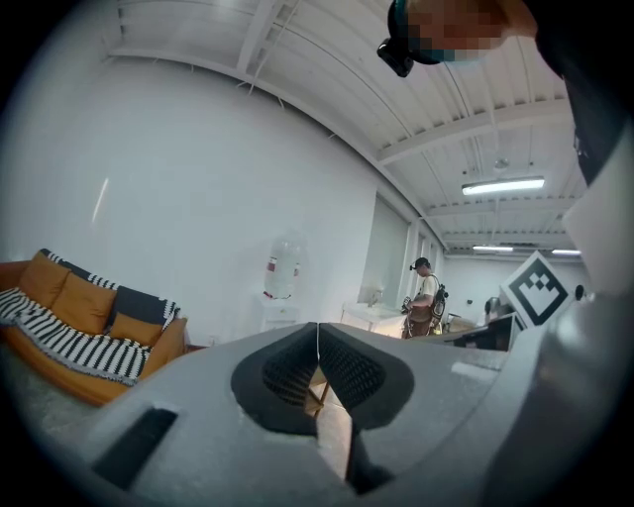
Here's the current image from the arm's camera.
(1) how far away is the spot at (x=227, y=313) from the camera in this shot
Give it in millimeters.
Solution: about 1054 mm
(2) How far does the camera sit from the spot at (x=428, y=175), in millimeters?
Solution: about 2121 mm
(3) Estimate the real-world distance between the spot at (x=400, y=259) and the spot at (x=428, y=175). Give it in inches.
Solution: about 69.4 in
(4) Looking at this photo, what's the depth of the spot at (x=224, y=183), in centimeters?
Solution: about 103.8 cm
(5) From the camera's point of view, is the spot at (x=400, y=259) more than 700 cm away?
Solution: no
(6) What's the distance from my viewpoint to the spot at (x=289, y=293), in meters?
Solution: about 1.148 m
